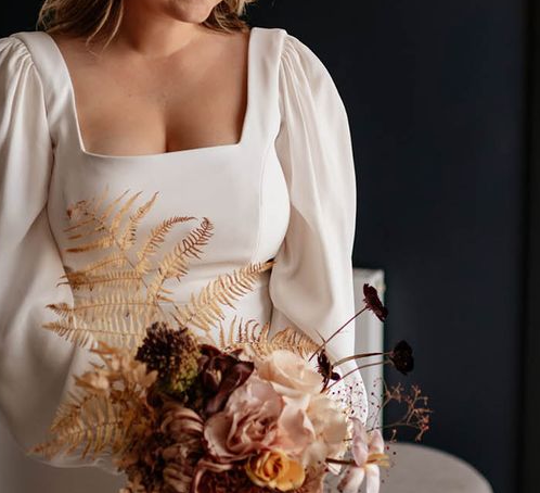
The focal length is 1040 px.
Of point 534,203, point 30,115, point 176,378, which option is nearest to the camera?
point 176,378

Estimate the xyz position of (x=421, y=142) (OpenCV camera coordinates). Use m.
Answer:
(0.36, -0.25, 2.52)

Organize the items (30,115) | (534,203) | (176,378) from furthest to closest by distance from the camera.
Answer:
(534,203)
(30,115)
(176,378)

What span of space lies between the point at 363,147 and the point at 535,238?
474mm

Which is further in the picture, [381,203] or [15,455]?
[381,203]

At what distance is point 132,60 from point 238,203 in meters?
0.27

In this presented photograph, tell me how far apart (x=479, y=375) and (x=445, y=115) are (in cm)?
64

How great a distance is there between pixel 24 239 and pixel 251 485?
51cm

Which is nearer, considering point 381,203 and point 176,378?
point 176,378

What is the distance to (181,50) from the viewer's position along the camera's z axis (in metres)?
1.51

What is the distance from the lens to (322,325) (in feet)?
4.83

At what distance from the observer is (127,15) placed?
1491 mm

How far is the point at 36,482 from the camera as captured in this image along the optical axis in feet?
4.65

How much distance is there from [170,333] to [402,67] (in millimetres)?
1587

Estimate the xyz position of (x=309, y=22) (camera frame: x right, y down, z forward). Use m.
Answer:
(0.10, -0.56, 2.60)

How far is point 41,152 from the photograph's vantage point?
138cm

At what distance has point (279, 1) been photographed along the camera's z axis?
2621mm

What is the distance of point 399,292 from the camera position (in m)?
2.60

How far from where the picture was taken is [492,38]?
2415 millimetres

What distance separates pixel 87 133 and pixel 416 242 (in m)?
1.31

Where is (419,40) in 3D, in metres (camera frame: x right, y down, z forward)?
(0.35, -0.49, 2.49)

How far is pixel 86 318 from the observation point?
125cm
